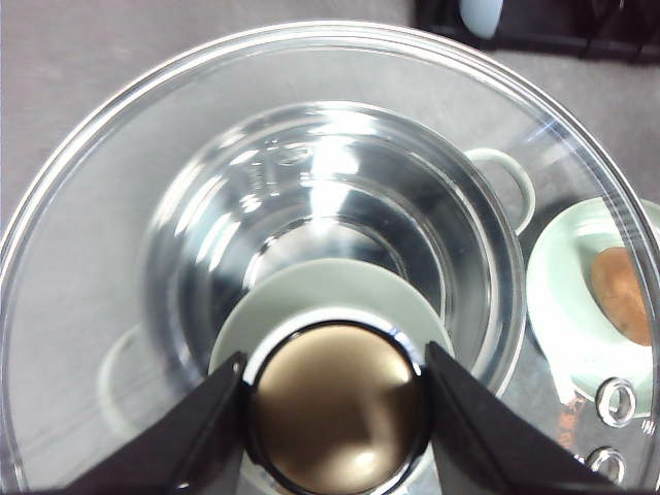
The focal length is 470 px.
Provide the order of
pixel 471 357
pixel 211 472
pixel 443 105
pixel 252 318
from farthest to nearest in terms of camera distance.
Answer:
pixel 443 105
pixel 471 357
pixel 252 318
pixel 211 472

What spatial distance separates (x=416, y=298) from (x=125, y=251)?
37.7 cm

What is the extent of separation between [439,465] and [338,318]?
0.033m

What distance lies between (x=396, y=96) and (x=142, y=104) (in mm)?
382

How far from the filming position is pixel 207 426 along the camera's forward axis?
72mm

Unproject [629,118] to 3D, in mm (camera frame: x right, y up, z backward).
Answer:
(310, 140, -510)

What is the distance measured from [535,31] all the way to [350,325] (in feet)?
1.751

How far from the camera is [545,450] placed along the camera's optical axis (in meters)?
0.066

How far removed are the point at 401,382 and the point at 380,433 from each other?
0.010 metres

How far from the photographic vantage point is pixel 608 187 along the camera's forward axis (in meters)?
0.163

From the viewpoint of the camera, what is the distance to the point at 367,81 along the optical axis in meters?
0.498

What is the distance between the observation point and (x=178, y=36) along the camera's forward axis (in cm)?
48.0

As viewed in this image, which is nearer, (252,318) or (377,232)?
(252,318)

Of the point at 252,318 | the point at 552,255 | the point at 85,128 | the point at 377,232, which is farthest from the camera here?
the point at 552,255

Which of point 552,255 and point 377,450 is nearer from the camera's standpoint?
point 377,450

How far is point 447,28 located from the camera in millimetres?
486

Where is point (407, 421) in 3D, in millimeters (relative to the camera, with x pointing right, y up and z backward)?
(12, -32, -87)

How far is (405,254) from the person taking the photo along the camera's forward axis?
1.285ft

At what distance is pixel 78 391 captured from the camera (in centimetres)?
39.8

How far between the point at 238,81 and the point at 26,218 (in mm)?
353

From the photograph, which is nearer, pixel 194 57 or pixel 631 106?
pixel 194 57

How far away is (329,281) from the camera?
0.364ft

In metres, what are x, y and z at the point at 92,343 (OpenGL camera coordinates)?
(-0.217, -0.084, -0.407)
